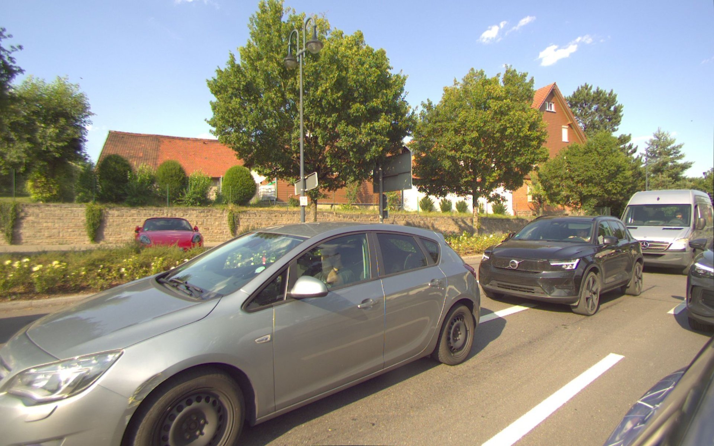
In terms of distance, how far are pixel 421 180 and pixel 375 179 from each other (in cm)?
479

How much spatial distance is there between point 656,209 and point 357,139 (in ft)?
41.3

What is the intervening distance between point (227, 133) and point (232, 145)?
1.66 feet

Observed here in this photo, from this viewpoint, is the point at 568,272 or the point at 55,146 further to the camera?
the point at 55,146

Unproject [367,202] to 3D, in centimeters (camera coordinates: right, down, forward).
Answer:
(118, -122, 2862)

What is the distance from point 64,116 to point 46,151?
239 cm

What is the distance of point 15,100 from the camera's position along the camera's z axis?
7598 mm

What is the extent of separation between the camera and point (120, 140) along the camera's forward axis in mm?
38329

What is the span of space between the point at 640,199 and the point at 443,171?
25.9 feet

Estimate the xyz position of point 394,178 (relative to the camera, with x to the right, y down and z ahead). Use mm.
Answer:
(1702, -1601, 15094)

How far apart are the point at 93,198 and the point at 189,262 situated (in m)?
19.9

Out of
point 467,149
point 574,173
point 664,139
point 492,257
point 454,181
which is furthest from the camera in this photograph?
point 664,139

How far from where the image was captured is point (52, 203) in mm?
18775

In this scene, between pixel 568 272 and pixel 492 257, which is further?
pixel 492 257

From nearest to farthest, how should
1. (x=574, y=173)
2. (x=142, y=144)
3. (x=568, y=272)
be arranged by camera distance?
(x=568, y=272)
(x=574, y=173)
(x=142, y=144)

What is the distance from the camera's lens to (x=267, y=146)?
40.9ft

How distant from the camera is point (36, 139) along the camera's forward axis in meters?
16.8

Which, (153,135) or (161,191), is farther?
(153,135)

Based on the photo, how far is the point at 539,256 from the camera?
5.96m

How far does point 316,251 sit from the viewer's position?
2.98 m

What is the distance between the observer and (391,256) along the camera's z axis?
382 cm

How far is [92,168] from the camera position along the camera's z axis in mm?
20049

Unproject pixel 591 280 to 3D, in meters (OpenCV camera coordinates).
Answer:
(3.85, 0.95, 5.93)
